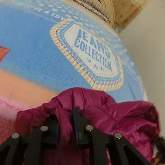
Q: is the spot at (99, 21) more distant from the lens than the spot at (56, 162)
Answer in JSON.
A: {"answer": true}
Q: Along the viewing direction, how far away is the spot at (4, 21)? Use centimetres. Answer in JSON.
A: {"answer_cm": 13.6}
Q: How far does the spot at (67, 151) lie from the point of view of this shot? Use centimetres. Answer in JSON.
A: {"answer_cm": 8.4}
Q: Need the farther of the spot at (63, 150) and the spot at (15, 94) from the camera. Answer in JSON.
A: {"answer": "spot at (15, 94)"}
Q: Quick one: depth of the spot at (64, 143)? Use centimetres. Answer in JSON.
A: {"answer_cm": 8.0}
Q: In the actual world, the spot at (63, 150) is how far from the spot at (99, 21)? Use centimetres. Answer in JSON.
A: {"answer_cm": 93.6}
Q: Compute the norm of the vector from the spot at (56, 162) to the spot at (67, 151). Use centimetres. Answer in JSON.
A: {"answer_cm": 1.9}
